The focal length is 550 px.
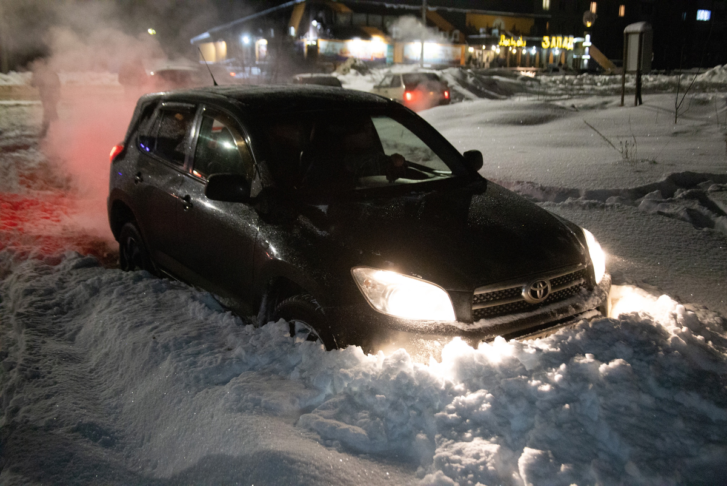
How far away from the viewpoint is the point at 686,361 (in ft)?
8.34

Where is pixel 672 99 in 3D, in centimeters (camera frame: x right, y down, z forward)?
(704, -326, 1259)

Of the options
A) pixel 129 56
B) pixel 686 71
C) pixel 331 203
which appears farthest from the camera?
pixel 686 71

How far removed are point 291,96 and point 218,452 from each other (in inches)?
92.8

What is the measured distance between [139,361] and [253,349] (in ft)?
2.17

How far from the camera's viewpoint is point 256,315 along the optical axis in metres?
3.13

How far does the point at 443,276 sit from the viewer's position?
99.9 inches

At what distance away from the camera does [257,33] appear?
49500 millimetres

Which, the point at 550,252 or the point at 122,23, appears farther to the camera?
the point at 122,23

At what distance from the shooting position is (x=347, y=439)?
2.26 meters

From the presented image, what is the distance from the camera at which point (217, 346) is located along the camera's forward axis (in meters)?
3.05

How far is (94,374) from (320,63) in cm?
3867

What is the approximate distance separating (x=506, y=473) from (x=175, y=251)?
2668 millimetres

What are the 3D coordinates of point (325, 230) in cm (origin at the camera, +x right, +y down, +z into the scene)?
(-19, -6, 280)

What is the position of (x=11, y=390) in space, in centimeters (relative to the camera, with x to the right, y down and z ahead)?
(-181, 76, 285)

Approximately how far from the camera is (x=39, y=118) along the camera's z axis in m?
16.0

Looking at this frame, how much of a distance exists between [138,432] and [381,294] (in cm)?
129

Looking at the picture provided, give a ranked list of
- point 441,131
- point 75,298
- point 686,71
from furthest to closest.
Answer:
point 686,71 → point 441,131 → point 75,298

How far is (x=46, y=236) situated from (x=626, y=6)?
212 feet

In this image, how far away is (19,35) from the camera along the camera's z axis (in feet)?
61.9

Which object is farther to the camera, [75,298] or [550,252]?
[75,298]

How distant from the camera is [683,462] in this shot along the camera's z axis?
6.77ft

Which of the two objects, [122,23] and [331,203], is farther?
[122,23]
